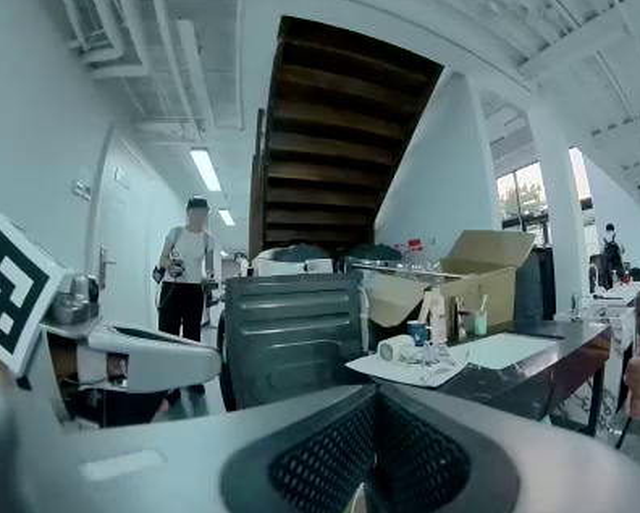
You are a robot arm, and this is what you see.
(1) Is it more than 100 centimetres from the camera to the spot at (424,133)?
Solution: yes
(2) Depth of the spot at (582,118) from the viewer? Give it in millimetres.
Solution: 1525 millimetres
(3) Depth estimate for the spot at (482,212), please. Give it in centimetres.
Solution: 135.7 centimetres
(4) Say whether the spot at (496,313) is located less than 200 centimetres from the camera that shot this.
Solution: yes
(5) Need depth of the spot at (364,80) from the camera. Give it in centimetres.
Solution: 167.8 centimetres
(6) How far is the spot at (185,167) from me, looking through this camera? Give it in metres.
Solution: 3.215 metres
